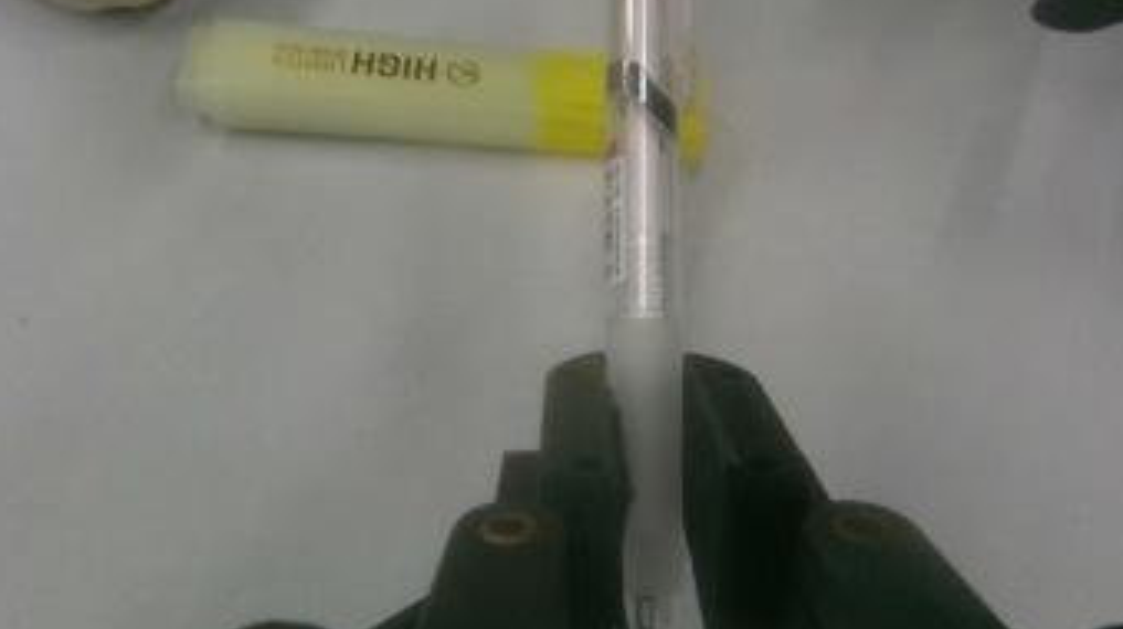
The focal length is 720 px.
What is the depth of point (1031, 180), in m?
0.19
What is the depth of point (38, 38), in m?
0.17
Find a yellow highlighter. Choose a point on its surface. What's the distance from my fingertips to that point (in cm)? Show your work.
Where the fingertips would meet: at (638, 419), depth ≈ 11.4 cm
Yellow highlighter: at (269, 77), depth ≈ 16.0 cm
Forward = object depth - fingertip depth = 16.0 - 11.4 = 4.6 cm
Right of the fingertips ≈ -7.8 cm
Down from the fingertips ≈ -7.3 cm
Straight-line distance = √(forward² + right² + down²) = √(4.6² + (-7.8)² + (-7.3)²) = 11.6 cm
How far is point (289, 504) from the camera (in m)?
0.14
